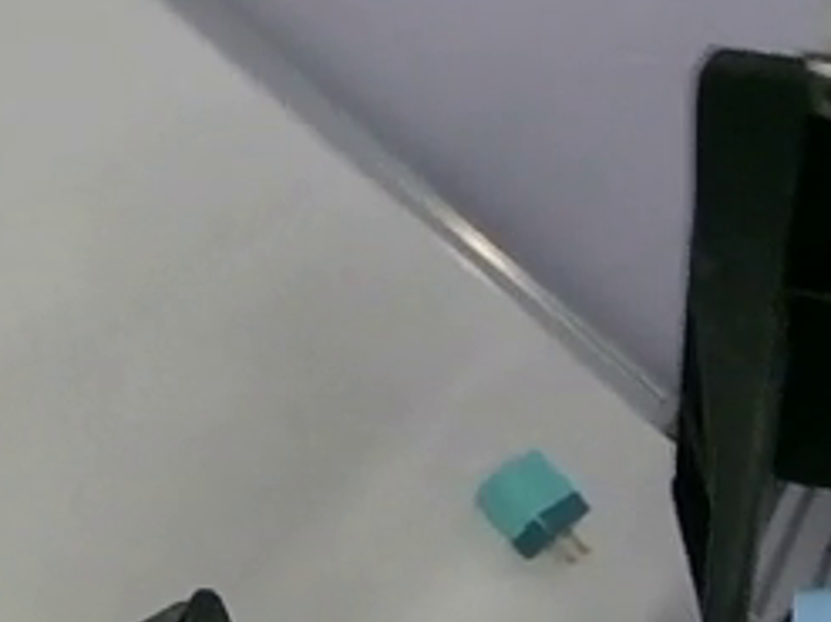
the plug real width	46 mm
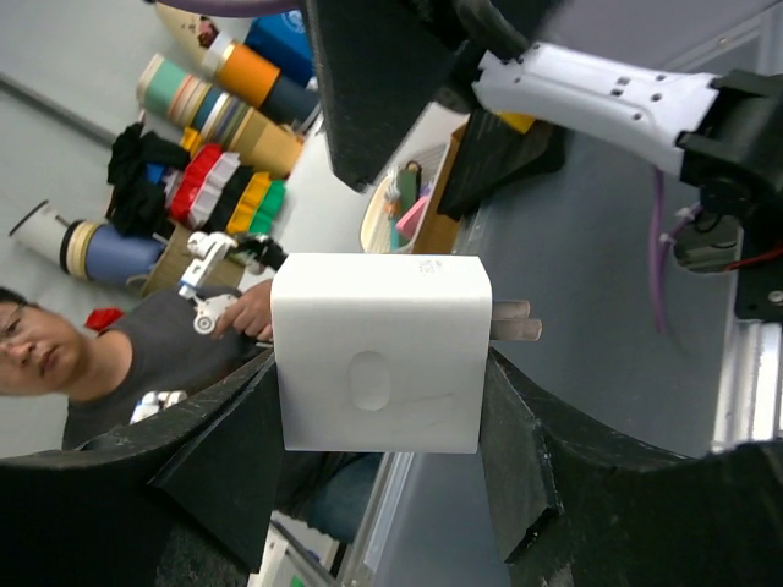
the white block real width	54 mm
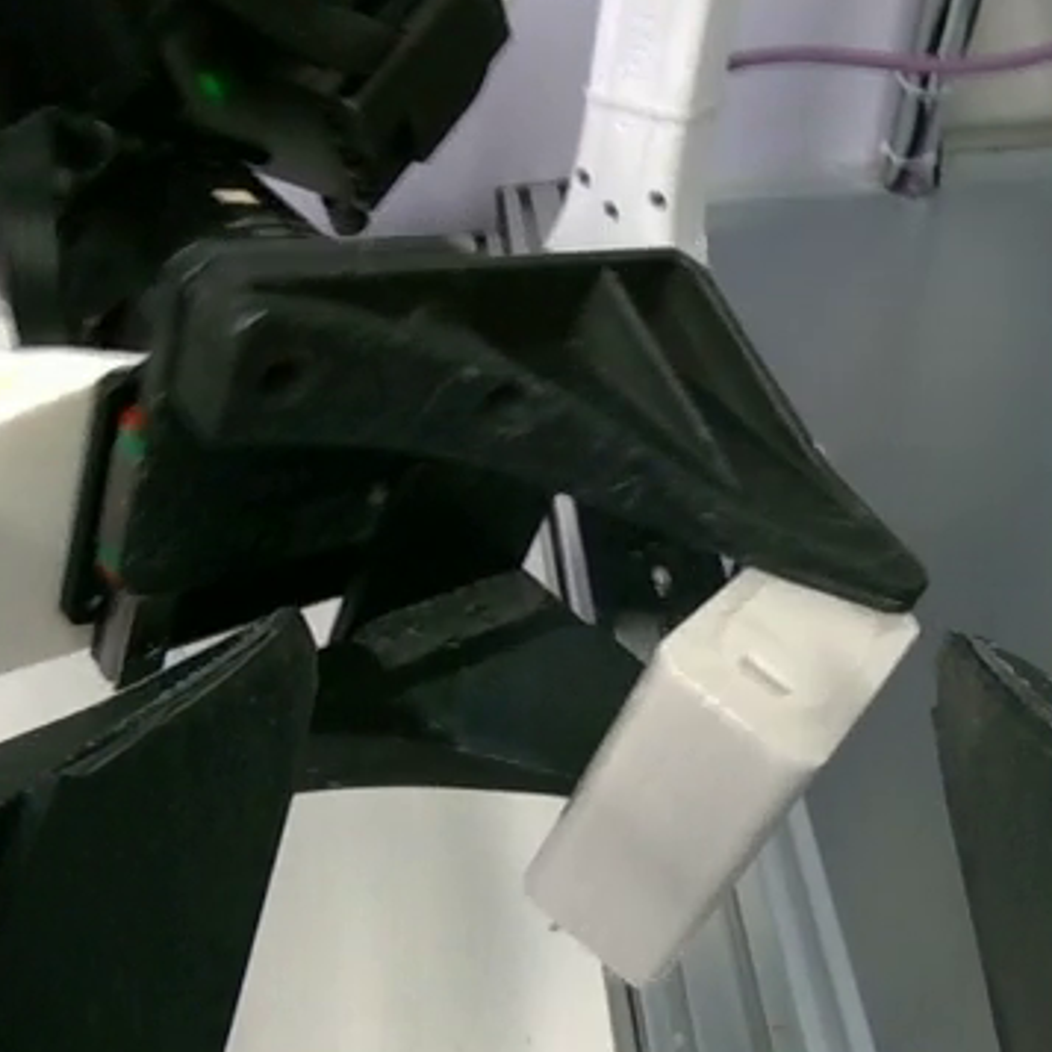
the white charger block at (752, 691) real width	27 mm
